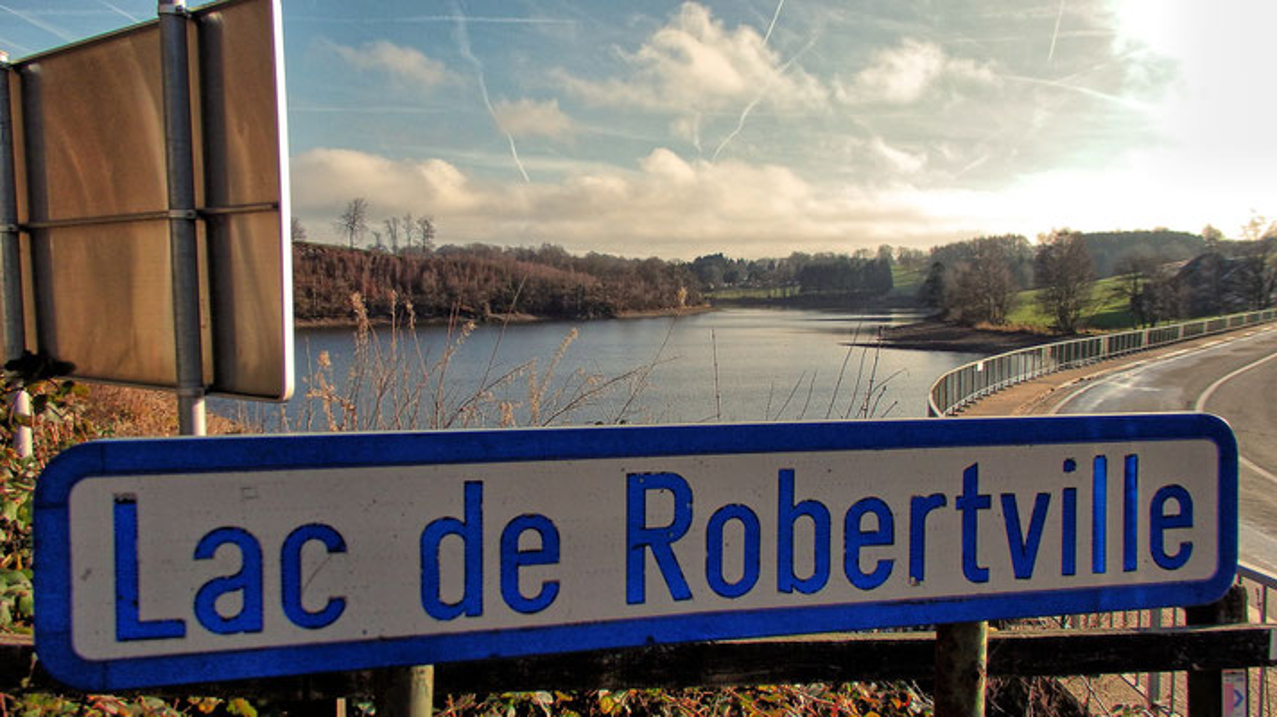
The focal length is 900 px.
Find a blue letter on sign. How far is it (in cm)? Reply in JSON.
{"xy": [130, 583], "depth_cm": 105.9}
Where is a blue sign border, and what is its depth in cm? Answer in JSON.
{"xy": [590, 450], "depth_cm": 113.3}
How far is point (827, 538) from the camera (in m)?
1.185
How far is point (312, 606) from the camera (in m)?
1.092
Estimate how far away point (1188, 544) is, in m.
1.267
